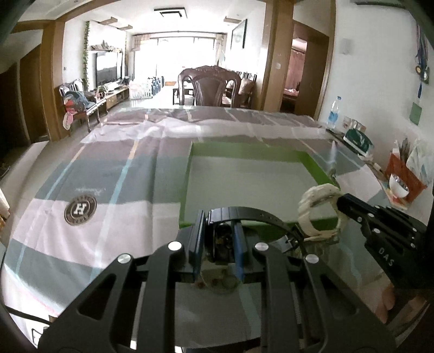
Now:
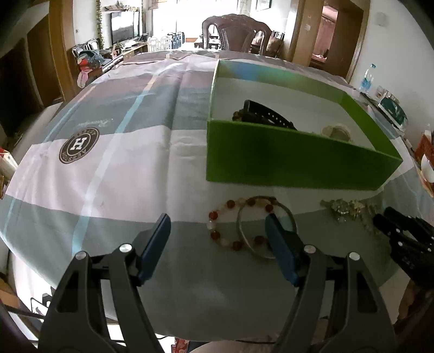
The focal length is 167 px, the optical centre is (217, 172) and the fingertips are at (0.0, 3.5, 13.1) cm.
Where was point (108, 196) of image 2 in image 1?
[112, 254]
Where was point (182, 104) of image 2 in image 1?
[159, 177]
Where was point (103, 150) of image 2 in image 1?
[102, 217]
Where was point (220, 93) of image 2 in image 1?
[194, 170]
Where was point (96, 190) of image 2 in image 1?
[102, 249]
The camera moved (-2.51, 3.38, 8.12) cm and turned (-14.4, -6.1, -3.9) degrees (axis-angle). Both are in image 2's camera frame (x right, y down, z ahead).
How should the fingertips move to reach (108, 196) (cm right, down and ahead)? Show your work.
In image 1: (112, 254)
Lens distortion: too large to triangulate
Estimated depth: about 14.7 cm
Right of the camera: about -11.4 cm
Down from the camera: about 2.6 cm
Offset = (right, down, depth) - fingertips = (-11.4, 2.6, 14.7) - (0.0, 3.5, 13.1) = (-11.4, -0.9, 1.6) cm
Between the fingers? no
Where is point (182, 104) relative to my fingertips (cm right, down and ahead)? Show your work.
In image 1: (159, 177)
Lens distortion: too large to triangulate
Estimated depth: about 26.7 cm
Right of the camera: about -5.9 cm
Down from the camera: about -11.7 cm
Offset = (right, down, depth) - fingertips = (-5.9, -11.7, 26.7) - (0.0, 3.5, 13.1) = (-5.9, -15.2, 13.6) cm
Between the fingers? no
